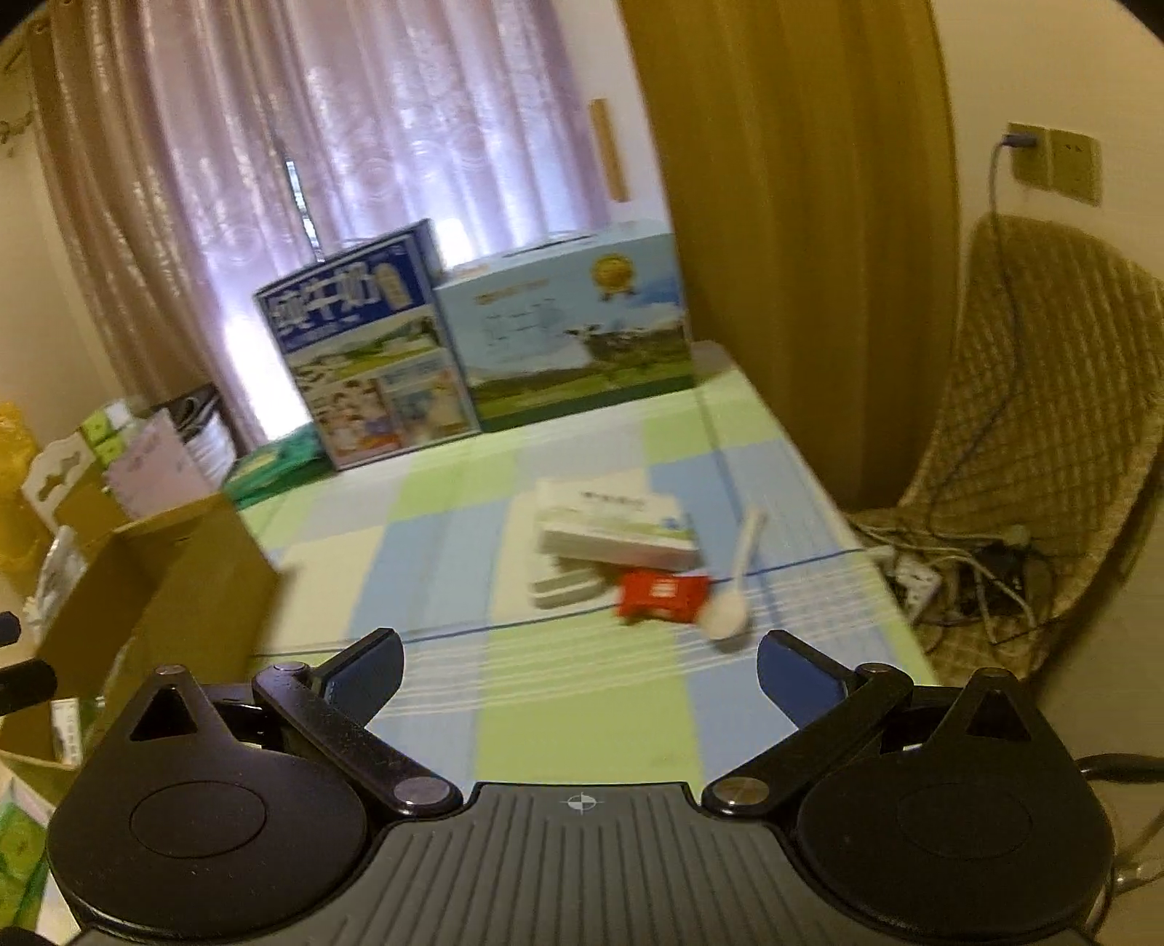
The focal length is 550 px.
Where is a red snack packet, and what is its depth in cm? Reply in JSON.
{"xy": [659, 594], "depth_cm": 40.4}
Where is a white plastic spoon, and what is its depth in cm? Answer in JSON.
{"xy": [735, 590], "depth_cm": 40.8}
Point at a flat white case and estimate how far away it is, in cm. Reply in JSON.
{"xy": [561, 586], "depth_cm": 43.3}
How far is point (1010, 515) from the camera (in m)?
0.63
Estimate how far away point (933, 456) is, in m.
0.81
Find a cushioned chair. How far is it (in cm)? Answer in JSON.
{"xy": [1034, 437], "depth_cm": 55.3}
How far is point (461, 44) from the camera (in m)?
1.06
